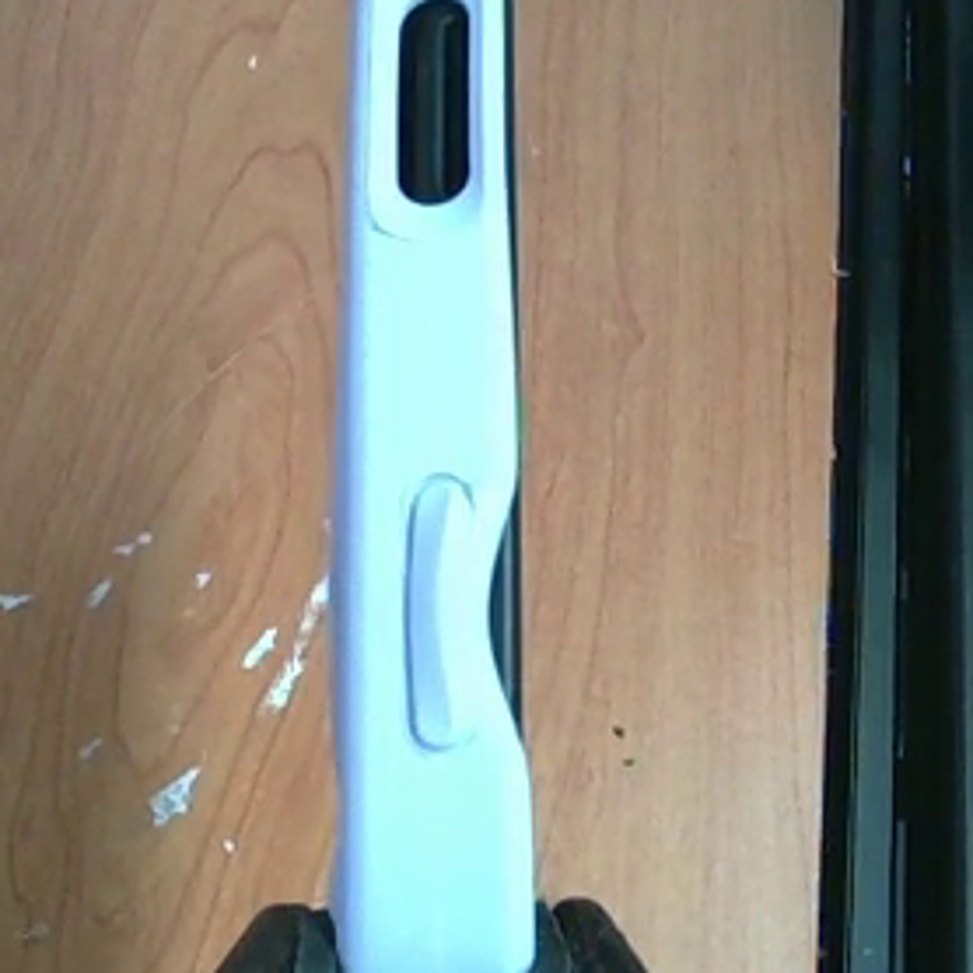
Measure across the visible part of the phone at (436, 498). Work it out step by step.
True size: about 1.2 cm
Opposite edges: (337, 498), (516, 498)
Size in pixels = 516 - 337 = 179 px
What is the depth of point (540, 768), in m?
0.271
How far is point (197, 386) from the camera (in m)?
0.307
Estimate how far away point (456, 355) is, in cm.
9.3
